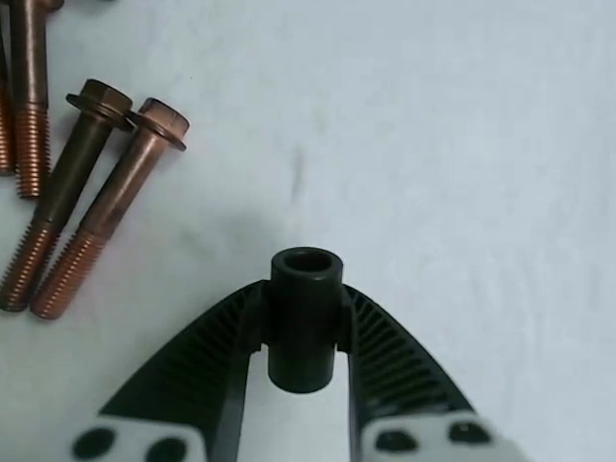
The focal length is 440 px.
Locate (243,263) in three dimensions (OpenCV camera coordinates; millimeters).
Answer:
(-22, 11, 150)

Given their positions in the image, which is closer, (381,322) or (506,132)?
(381,322)

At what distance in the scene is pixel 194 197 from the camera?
5.95 inches

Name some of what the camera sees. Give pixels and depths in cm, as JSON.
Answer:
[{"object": "black cylindrical sleeve", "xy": [306, 326], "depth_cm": 12.0}]

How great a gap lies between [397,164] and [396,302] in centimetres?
4.8

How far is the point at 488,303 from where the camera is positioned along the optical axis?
0.508 ft

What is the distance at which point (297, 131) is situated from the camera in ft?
0.512

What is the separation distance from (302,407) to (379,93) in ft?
0.366

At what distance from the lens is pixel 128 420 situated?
80mm

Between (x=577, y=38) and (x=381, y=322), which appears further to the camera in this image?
(x=577, y=38)

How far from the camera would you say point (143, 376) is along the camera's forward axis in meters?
0.093

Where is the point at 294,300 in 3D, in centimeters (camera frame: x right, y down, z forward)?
(-0.4, 1.8, 11.8)

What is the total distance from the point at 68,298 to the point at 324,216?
8.5cm

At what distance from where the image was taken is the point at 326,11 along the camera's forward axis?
161 mm

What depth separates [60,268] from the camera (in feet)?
0.452

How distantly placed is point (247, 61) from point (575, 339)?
15.2cm

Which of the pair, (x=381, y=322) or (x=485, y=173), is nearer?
(x=381, y=322)

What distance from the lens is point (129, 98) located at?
0.451ft
